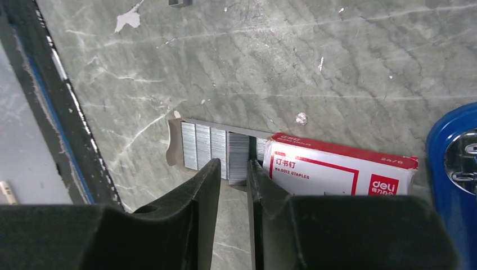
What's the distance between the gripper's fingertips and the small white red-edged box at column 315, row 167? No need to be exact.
Approximately 53mm.
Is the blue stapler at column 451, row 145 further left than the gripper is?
Nope.
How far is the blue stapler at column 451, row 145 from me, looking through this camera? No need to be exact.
Approximately 94mm.
